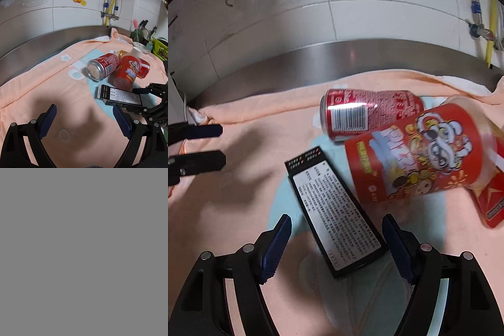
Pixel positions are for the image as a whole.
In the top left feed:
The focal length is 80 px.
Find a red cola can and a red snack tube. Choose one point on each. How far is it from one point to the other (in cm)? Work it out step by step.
Red cola can: at (102, 67), depth ≈ 19.3 cm
Red snack tube: at (127, 71), depth ≈ 19.3 cm
Difference in the image plane ≈ 7.1 cm
Depth difference = 19.3 − 19.3 = 0.0 cm
Total distance = √(difference in the image plane² + depth difference²) = √(7.1² + 0.0²) = 7.1 cm
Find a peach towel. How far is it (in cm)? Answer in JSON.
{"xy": [48, 90], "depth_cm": 20.6}
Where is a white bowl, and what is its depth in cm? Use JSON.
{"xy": [142, 47], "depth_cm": 54.3}
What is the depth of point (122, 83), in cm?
20.0
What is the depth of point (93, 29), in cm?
40.4
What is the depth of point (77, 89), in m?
0.218
